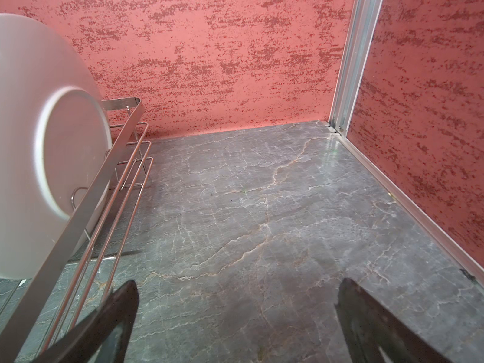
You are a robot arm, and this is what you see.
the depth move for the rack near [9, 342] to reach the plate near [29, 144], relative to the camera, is farther
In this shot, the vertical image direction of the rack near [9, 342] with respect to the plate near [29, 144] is down.
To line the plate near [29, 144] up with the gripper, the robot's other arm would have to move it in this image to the right.
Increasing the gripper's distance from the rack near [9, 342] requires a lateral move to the right.
